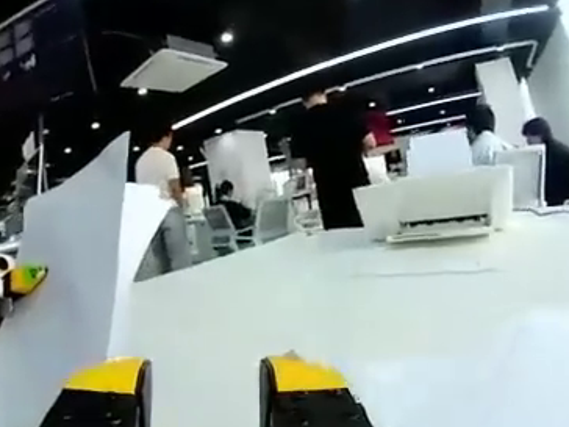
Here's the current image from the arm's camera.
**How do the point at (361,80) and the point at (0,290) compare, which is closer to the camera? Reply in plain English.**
The point at (0,290) is nearer the lens.

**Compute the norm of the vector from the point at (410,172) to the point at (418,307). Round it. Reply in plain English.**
Around 72 centimetres.

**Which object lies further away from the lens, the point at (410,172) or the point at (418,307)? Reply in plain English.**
The point at (410,172) lies farther out.

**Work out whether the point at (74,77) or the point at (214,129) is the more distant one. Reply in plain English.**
The more distant is the point at (214,129).

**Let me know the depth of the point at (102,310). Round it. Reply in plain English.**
Looks like 22 centimetres.

